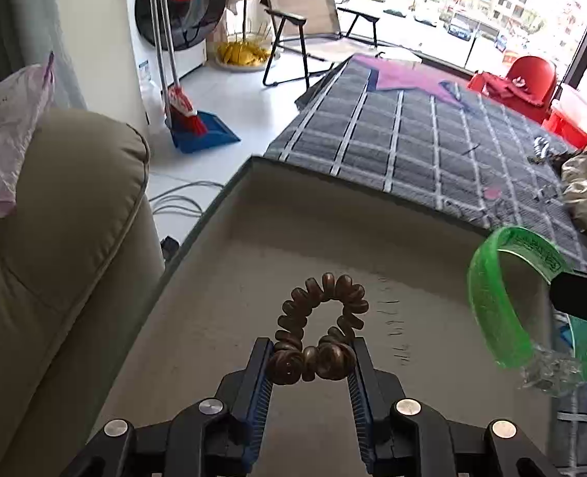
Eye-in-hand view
What depth would a depth sensor at the camera report for pixel <244, 1> in cm? A rough figure will do.
139 cm.
How far off is pixel <498, 200> from whoever took this picture in cm? A rough figure will do.
25 cm.
Tell me which of pixel <485, 231> and pixel <362, 396> sits nearer to the lens.
Pixel <362, 396>.
